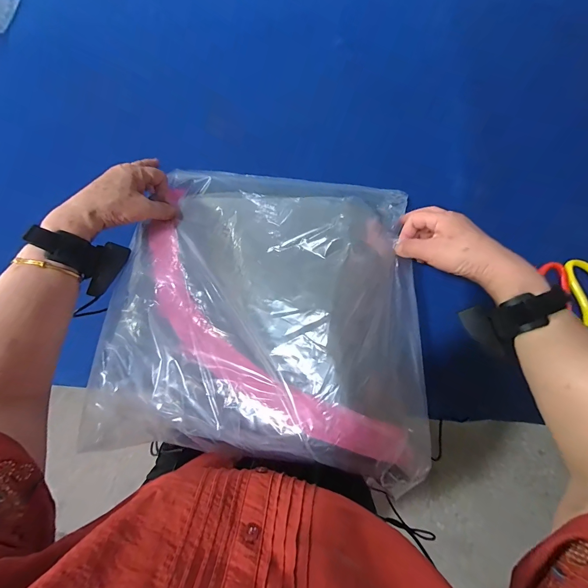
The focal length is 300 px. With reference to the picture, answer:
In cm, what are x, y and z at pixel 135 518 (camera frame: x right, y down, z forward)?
(-12.0, 17.0, 22.9)

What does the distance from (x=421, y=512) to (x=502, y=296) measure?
41.05 inches

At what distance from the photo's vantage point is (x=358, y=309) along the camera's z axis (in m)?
0.34

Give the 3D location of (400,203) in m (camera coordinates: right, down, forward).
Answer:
(0.171, -0.146, 0.485)

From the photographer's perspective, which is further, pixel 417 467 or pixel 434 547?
pixel 434 547

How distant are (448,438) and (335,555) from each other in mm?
999

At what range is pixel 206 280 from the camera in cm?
39.5

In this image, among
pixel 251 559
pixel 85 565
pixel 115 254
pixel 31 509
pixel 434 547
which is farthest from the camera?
pixel 434 547

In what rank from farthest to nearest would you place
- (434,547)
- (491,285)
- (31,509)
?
(434,547)
(491,285)
(31,509)

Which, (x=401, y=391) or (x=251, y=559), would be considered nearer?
(x=251, y=559)

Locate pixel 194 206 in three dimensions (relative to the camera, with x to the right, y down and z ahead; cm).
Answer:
(-14.1, -12.5, 43.1)

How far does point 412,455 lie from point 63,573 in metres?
0.30

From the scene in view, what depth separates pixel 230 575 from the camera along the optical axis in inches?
8.64

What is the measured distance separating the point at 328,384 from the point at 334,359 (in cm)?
2.6

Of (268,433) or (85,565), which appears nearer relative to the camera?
(85,565)

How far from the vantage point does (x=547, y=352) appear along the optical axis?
0.29m

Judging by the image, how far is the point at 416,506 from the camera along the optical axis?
1041mm

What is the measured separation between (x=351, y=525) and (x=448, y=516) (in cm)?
105.9

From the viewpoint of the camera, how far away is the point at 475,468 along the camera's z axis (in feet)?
3.42

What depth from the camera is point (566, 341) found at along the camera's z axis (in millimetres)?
273

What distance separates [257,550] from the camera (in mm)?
237

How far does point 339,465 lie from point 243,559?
0.378 feet

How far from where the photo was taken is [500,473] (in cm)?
101.1
